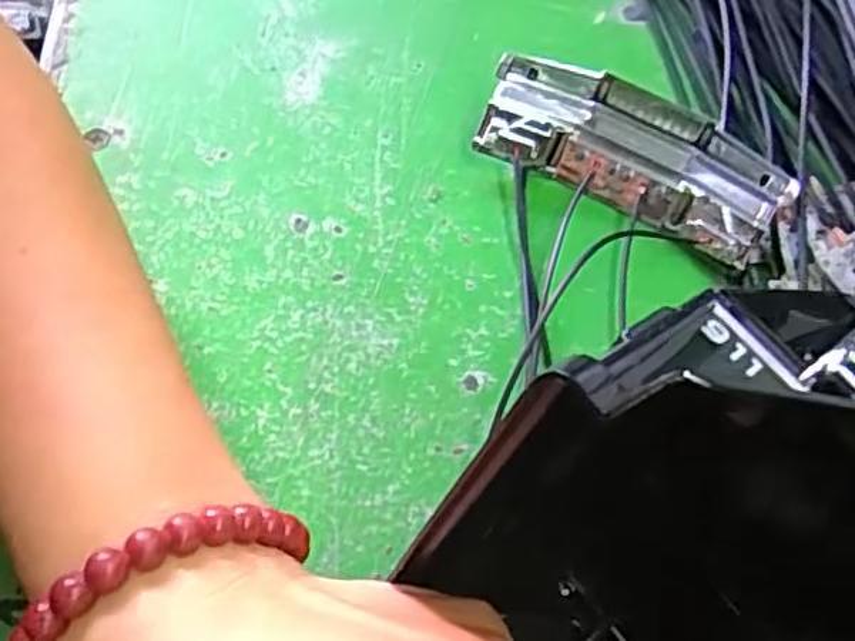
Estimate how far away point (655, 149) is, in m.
0.27
